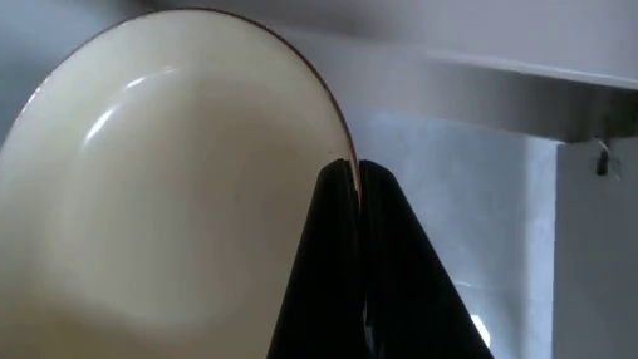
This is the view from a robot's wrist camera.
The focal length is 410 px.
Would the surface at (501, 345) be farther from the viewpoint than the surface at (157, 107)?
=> Yes.
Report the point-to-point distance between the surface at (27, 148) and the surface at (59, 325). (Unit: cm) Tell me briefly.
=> 7.3cm or so.
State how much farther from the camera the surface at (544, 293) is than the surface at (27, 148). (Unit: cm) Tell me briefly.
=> The surface at (544, 293) is 45.8cm farther back.
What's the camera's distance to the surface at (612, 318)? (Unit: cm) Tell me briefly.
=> About 39.2cm from the camera.
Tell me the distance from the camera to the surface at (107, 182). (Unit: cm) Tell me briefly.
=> About 17.7cm.
